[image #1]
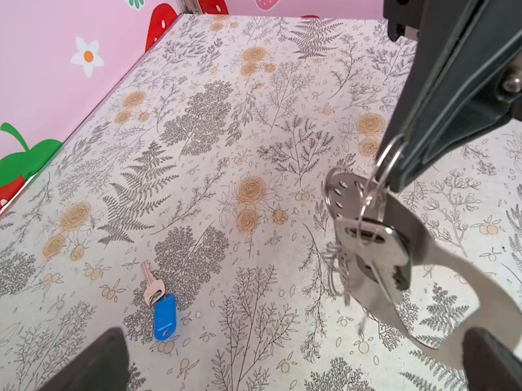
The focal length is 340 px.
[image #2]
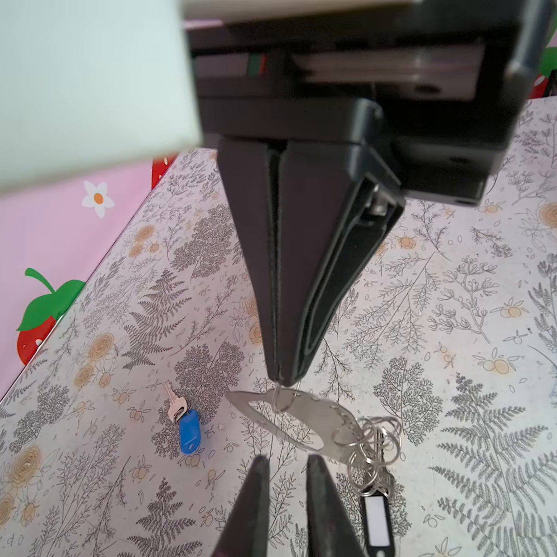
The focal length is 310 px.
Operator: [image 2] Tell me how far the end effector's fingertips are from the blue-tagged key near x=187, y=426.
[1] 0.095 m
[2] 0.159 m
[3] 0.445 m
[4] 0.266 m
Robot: 4
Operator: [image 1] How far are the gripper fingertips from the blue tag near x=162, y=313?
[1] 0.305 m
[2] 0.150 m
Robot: 1
